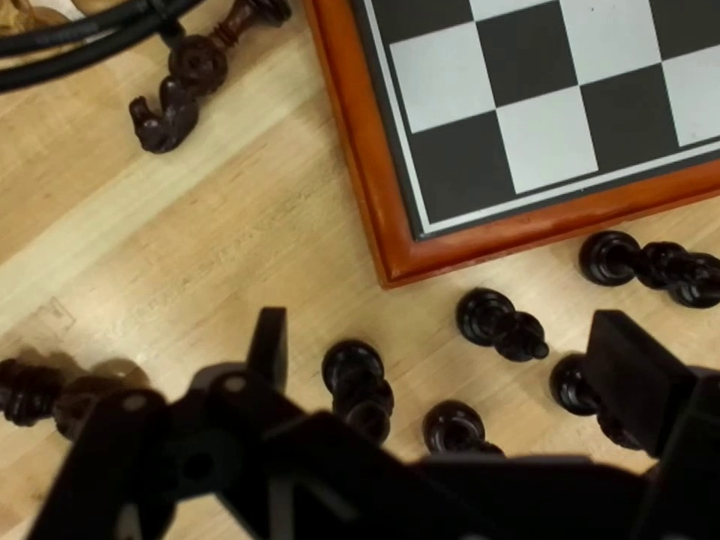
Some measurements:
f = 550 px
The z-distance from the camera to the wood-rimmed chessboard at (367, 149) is 9.9 inches.
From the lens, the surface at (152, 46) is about 9.9 inches away.
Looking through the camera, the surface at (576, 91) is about 10.0 inches away.
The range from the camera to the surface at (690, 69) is 10.1 inches.
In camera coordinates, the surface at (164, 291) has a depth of 10.5 inches.
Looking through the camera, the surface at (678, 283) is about 9.0 inches away.
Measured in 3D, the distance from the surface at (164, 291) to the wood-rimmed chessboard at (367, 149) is 4.7 inches.
